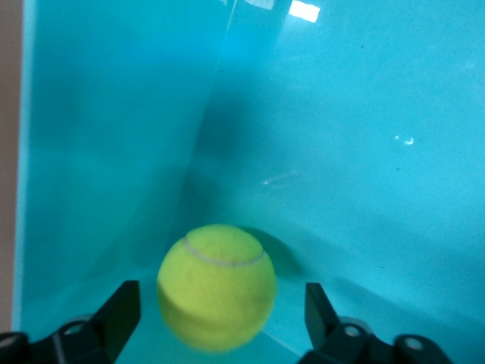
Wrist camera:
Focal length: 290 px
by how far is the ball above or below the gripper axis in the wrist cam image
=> 0.5 in up
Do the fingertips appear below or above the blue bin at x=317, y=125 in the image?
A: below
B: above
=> A
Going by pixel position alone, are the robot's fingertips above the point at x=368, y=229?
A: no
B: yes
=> A
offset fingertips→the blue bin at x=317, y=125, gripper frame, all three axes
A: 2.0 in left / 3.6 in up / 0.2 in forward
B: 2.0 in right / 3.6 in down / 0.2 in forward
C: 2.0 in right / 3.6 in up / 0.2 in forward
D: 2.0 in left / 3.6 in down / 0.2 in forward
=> C
